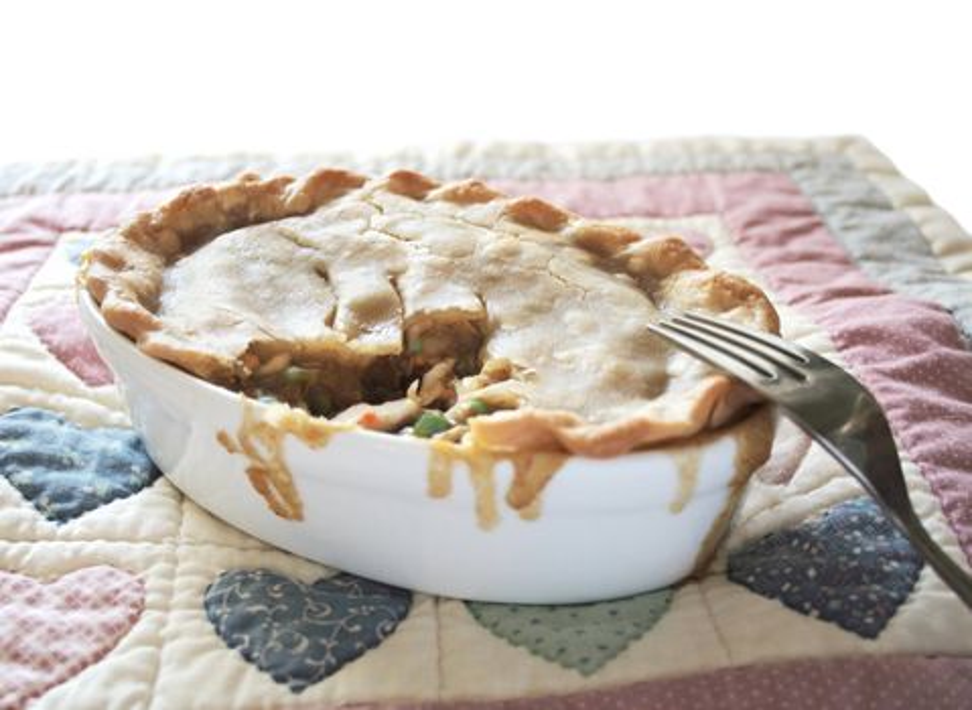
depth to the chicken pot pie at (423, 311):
583 mm
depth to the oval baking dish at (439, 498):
519 mm
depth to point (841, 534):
563 mm
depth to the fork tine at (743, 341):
546 mm
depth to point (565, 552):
527 mm
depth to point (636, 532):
526 mm
